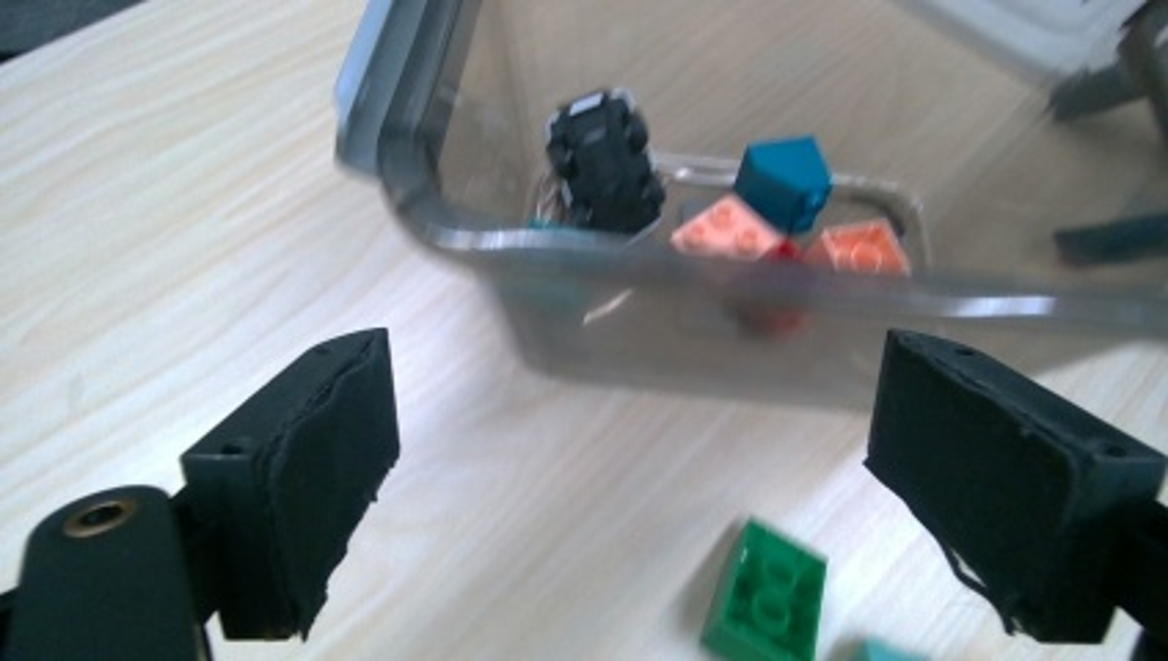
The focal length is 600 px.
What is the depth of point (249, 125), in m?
0.318
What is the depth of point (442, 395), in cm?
25.6
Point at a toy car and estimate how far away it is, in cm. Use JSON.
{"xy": [601, 158], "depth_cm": 25.3}
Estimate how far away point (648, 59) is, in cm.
33.7
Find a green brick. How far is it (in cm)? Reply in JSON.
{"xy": [764, 588], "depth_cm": 20.8}
